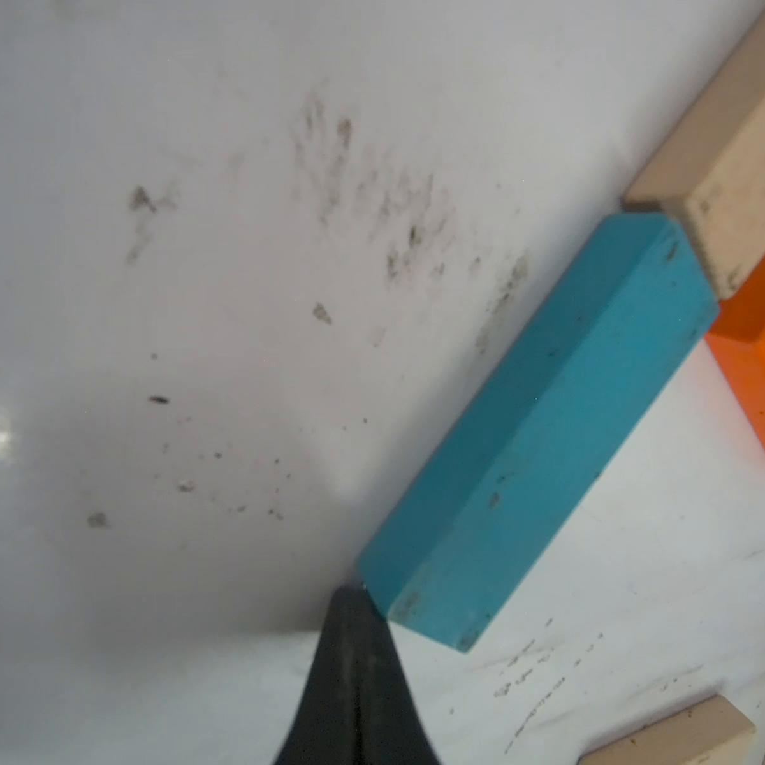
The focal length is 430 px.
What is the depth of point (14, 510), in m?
0.07
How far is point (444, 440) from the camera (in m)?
0.09
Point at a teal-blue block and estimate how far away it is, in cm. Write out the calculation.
Pixel: (626, 314)
Endpoints: (402, 623), (684, 234)
Size in pixels = sqrt((684 - 402)**2 + (623 - 234)**2) = 480 px
Actual size ~ 8.7 cm
Depth = focal length * actual size / size in pixels = 430 * 8.7 / 480 = 7.8 cm
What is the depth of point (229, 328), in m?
0.07
